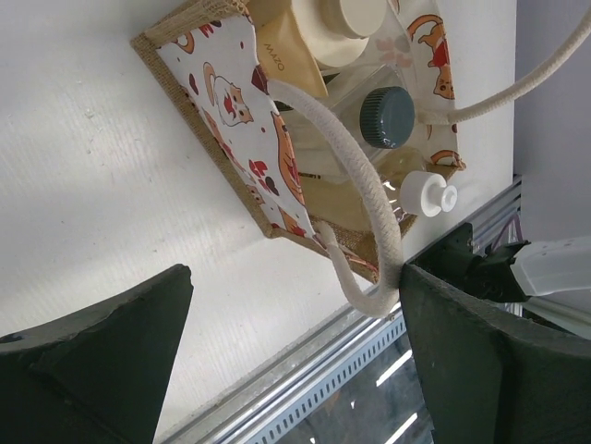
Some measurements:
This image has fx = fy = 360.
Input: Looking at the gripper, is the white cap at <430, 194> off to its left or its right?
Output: right
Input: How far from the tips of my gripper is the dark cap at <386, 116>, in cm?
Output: 10.8
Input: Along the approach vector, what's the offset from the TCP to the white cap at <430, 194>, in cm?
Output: 9.0
